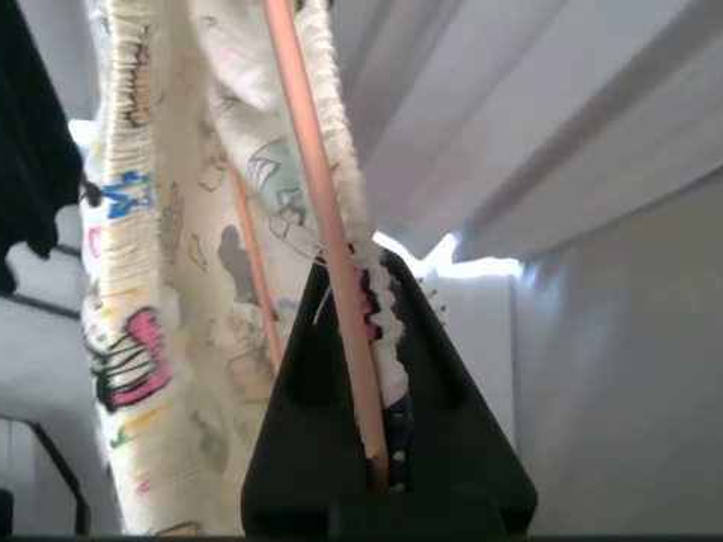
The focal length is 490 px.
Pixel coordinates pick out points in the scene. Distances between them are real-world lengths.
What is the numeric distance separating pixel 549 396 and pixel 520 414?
0.350 feet

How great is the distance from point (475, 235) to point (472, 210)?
0.474 ft

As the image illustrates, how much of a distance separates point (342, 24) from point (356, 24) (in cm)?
2.4

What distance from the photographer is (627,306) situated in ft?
4.12

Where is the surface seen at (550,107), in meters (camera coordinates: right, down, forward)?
(0.344, -0.300, 0.924)

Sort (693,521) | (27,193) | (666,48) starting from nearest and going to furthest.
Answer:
(27,193) → (666,48) → (693,521)

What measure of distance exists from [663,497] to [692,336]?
34.4 cm

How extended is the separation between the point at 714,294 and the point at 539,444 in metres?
0.55

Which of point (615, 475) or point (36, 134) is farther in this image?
point (615, 475)

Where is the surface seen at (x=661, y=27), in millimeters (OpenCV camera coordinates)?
(451, -367, 771)

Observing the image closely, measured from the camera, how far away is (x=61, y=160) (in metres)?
0.67

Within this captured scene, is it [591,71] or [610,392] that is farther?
[610,392]

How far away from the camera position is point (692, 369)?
3.581ft

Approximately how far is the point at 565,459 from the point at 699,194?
706 mm

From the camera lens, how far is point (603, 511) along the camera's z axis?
3.786 ft

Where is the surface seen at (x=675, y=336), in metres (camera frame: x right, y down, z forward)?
(0.695, 0.146, 1.141)

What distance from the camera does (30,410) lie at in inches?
37.37

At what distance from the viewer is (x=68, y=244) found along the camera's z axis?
1085 mm

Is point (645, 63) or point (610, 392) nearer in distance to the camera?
point (645, 63)

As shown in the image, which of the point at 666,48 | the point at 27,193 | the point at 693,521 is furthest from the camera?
the point at 693,521

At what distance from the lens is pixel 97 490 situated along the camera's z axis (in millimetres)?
941

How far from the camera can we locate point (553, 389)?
136.4 centimetres

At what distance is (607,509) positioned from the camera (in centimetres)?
114.9
